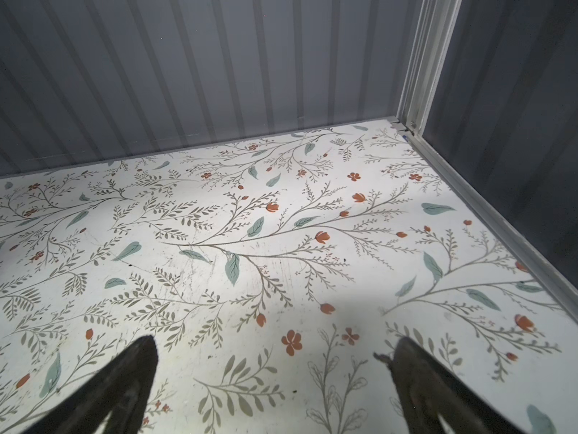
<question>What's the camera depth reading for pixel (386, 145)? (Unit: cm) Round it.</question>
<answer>37 centimetres.</answer>
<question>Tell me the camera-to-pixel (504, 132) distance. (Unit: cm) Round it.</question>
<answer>30 centimetres.</answer>
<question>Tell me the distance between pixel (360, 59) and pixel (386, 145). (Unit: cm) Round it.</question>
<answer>15 centimetres.</answer>
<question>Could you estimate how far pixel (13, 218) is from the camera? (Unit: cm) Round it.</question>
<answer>33 centimetres.</answer>
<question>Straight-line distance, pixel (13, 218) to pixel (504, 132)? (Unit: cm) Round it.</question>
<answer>66 centimetres.</answer>
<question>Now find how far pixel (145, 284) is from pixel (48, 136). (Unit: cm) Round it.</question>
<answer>40 centimetres.</answer>
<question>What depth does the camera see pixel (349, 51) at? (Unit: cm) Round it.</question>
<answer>39 centimetres.</answer>
